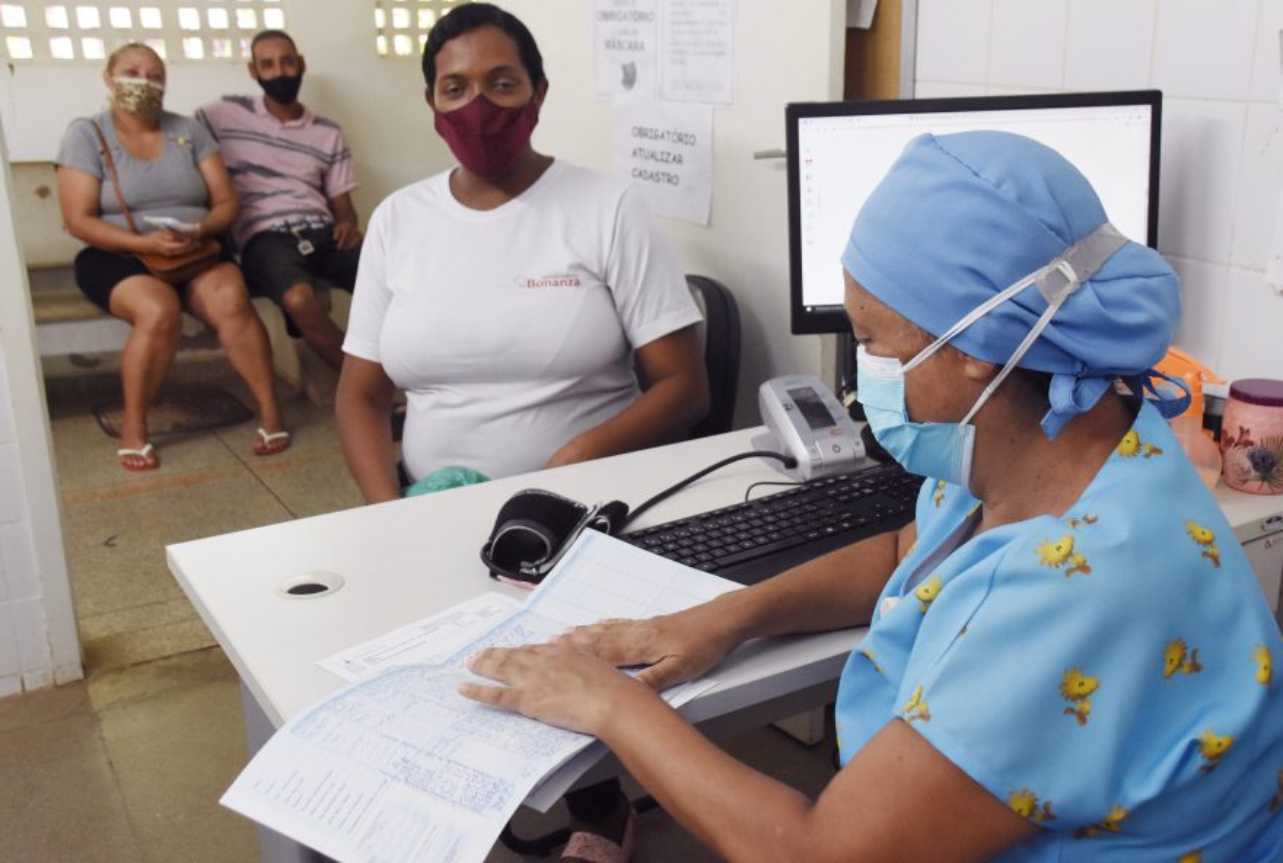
**Question:** Along its longest axis, how long is the white face mask at (961, 438)?
**Answer:** 0.27 metres

**Question:** How much is the width of the blue surgical cap?
**Answer:** 0.17 metres

**Question:** What's the length of the vector from the black keyboard at (786, 525) to the blue surgical cap at (1000, 242)?
**Answer:** 0.60 metres

